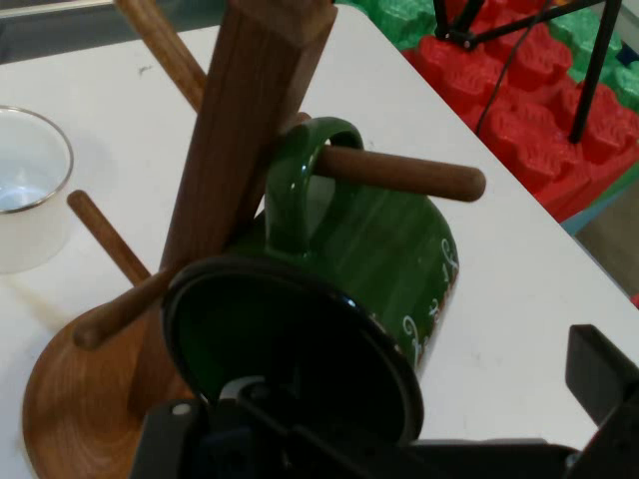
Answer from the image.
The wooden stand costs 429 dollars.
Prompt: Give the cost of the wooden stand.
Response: 429 dollars

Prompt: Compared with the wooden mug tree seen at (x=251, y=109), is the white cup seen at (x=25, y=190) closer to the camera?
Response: No.

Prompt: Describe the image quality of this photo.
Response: Slightly soft and grainy

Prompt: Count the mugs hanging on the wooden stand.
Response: There is one mug hanging on the stand.

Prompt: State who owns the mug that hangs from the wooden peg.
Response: I can't tell who owns it from the photo.

